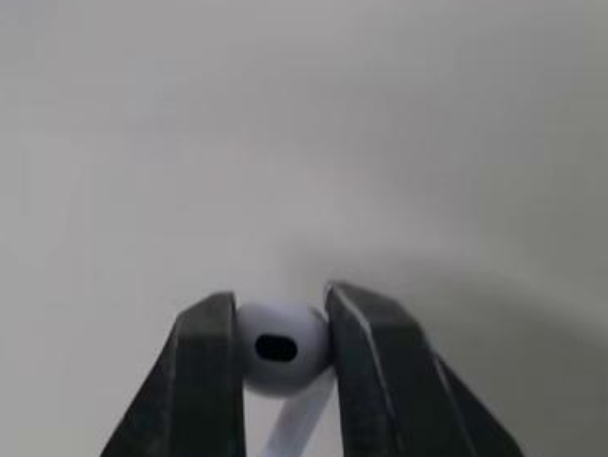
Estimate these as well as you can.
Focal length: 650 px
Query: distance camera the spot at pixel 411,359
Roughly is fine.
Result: 76 mm
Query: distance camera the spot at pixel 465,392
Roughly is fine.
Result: 73 mm
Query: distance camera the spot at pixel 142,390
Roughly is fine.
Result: 72 mm
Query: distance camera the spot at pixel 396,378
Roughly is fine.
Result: 73 mm
